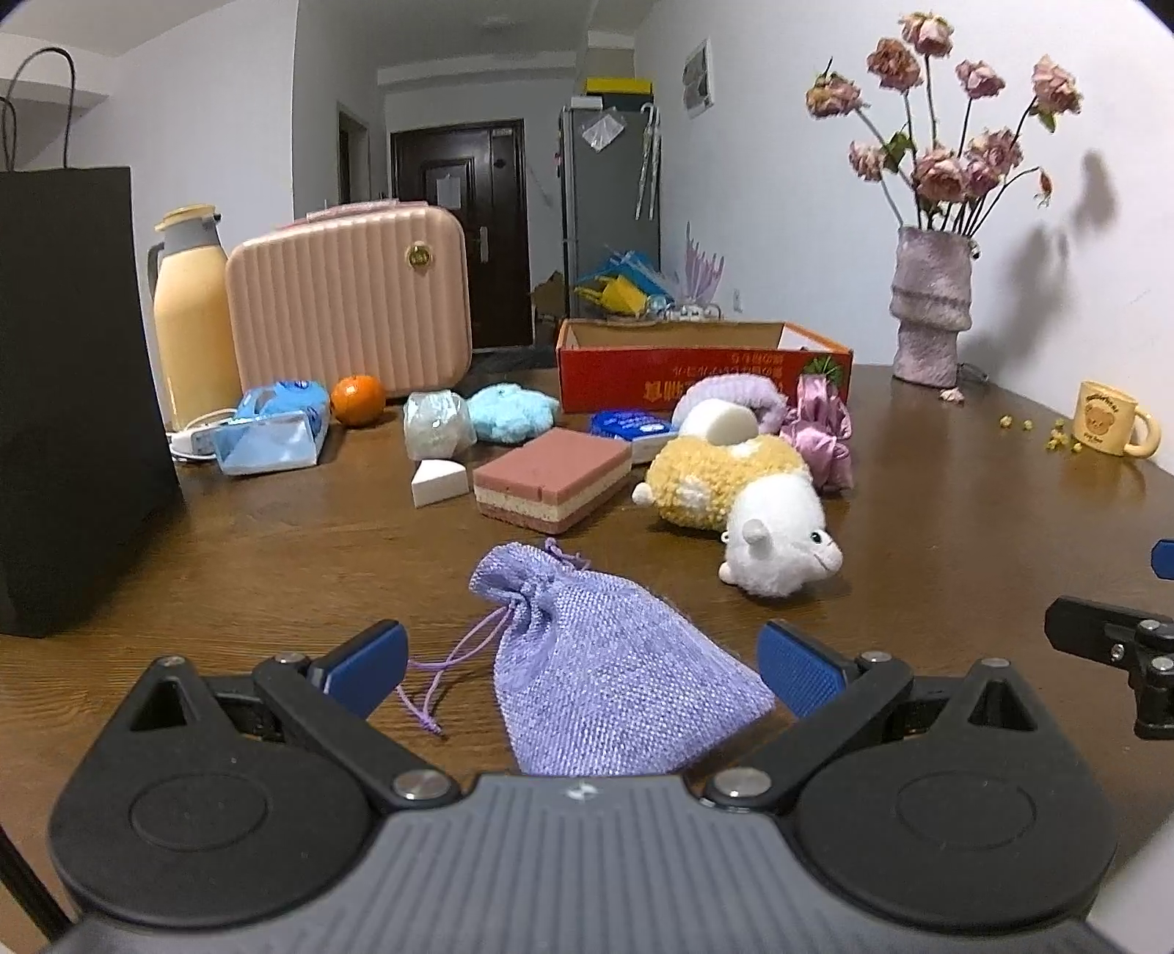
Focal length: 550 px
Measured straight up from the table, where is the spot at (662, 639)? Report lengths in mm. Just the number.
40
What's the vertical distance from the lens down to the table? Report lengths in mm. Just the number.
176
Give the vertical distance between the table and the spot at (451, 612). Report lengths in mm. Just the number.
0
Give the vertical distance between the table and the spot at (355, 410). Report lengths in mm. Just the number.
22
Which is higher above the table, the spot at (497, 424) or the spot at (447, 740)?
spot at (497, 424)
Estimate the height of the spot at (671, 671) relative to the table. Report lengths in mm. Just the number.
36
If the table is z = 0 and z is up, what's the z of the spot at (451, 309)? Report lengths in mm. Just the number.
111
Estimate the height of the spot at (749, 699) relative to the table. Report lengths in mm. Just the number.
29
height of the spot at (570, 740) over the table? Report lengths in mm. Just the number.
23
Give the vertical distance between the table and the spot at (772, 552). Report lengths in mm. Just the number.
33
